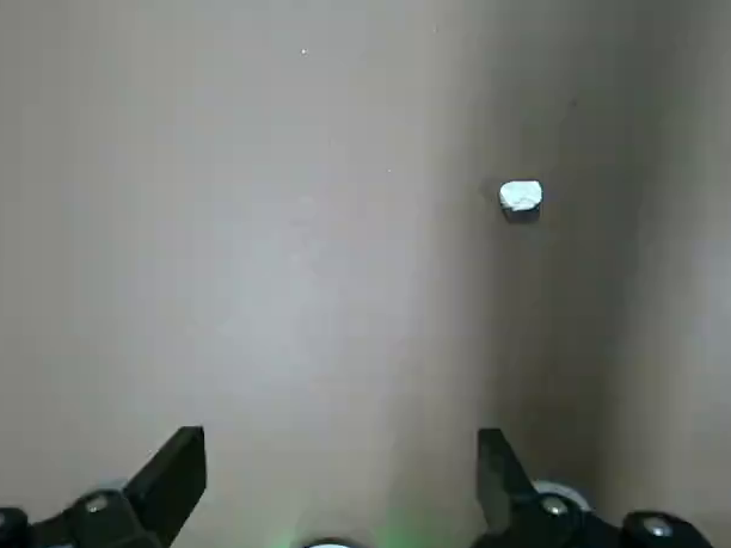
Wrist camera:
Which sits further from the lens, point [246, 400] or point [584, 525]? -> point [246, 400]
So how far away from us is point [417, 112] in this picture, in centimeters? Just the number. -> 57.0
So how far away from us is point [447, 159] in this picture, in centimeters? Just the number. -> 57.8
